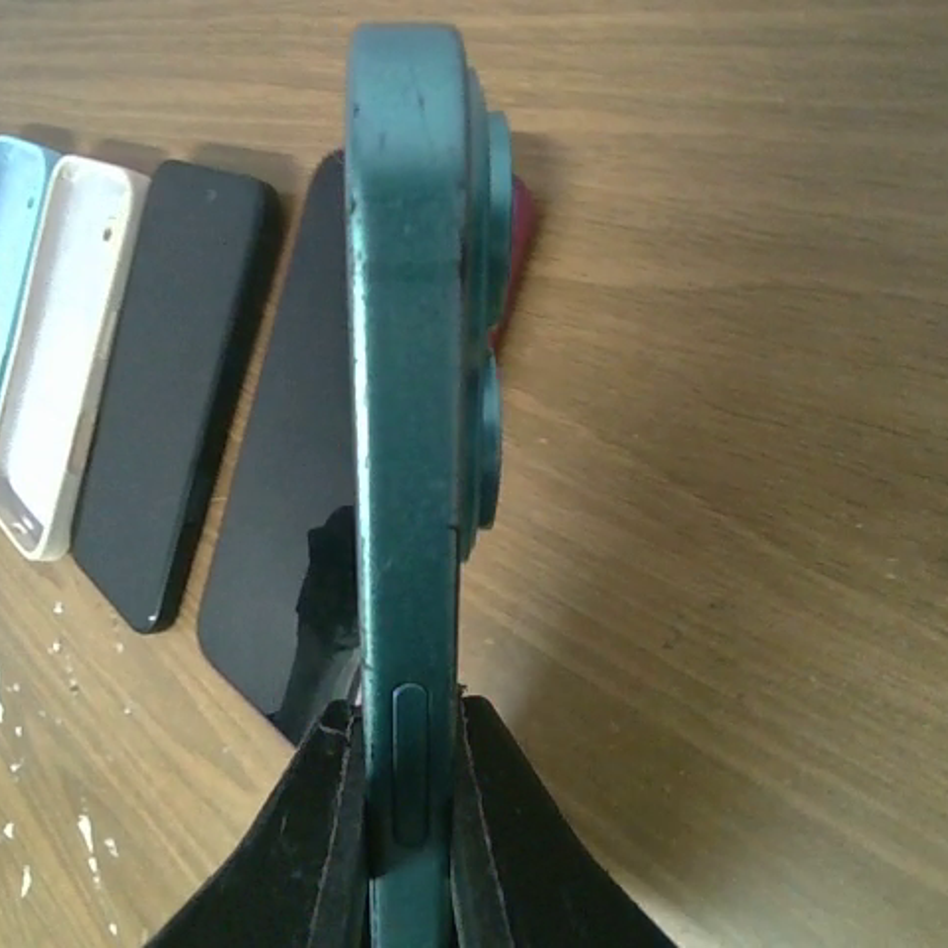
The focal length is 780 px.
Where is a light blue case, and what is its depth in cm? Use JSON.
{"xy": [16, 168], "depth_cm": 35.6}
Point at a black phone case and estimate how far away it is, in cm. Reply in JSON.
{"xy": [210, 232], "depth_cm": 23.2}
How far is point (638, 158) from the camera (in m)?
0.15
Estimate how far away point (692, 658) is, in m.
0.14
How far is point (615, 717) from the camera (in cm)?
14.6
